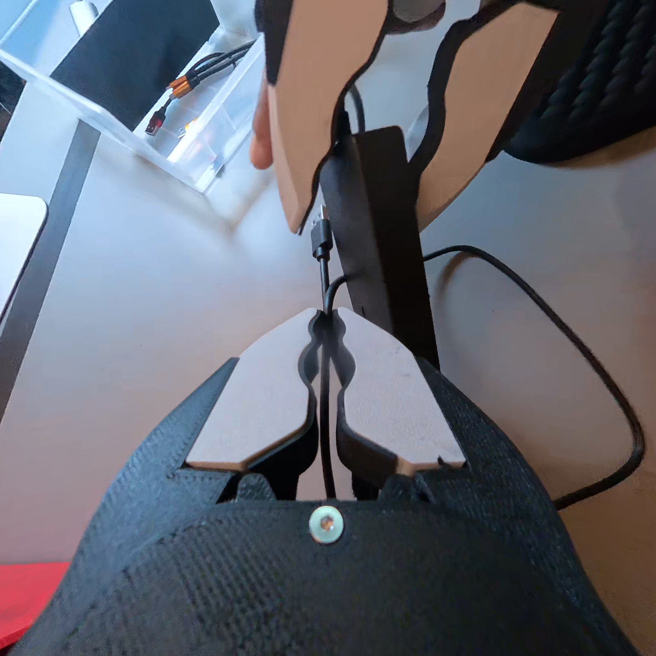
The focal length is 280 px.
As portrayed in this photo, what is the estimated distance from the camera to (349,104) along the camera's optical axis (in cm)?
27.8

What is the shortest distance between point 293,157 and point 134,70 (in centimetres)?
34.5

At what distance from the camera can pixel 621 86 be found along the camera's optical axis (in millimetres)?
200

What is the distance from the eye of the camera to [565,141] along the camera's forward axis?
0.207 m

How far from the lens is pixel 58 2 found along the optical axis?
1.071 ft

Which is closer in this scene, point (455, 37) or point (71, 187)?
point (455, 37)

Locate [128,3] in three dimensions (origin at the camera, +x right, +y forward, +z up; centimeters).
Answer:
(-19.0, 27.1, 30.8)

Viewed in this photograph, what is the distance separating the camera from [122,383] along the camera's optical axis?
0.268 m

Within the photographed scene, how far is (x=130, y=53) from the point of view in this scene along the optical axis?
11.55 inches

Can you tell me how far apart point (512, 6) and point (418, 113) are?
202 millimetres

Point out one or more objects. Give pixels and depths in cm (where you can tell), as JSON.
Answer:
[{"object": "thin black USB cable", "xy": [324, 282]}, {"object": "black hub", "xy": [378, 227], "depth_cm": 11.0}, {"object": "grey table", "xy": [155, 286], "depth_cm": 28.5}, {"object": "clear plastic box", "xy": [195, 114]}]

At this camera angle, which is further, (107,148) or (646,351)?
(107,148)

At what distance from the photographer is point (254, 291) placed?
25.7 cm

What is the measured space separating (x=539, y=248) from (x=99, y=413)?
40.0cm

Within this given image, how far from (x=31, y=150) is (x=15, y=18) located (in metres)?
0.139

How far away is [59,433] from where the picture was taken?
0.271 m

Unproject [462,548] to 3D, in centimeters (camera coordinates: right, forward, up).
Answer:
(2.2, 4.7, -3.7)

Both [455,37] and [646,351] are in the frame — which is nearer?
[455,37]
